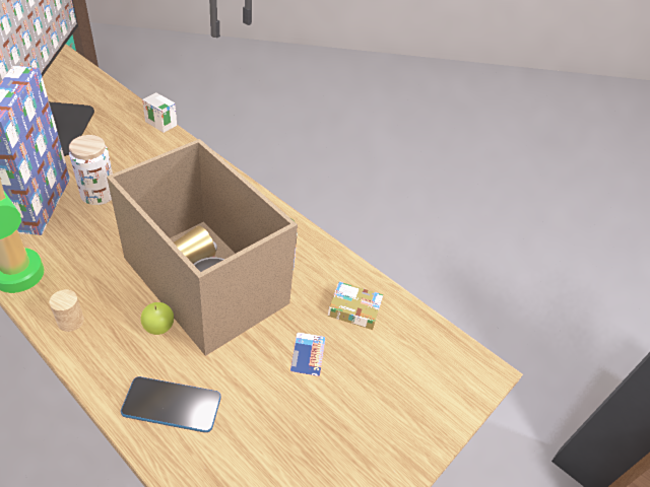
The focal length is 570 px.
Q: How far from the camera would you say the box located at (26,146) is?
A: 1086 mm
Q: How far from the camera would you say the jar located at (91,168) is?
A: 1188 mm
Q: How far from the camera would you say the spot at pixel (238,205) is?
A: 1097 mm
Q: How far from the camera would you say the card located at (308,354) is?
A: 1056 mm
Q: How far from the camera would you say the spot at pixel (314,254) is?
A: 1234 mm
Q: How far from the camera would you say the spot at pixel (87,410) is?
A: 932 mm
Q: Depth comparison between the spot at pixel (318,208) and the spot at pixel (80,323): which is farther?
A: the spot at pixel (318,208)
